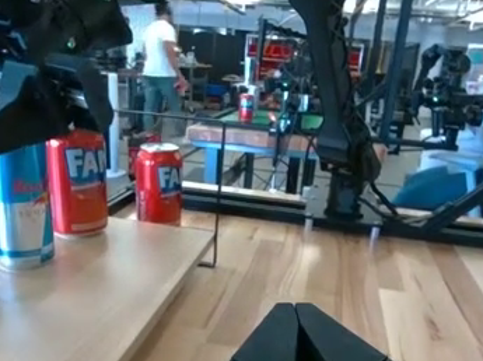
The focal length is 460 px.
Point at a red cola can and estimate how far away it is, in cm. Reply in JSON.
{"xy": [160, 163], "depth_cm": 62.9}
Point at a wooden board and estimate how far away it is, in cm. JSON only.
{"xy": [63, 323], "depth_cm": 34.7}
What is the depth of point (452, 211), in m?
0.729
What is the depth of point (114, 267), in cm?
44.4
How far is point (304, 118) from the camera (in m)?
1.910
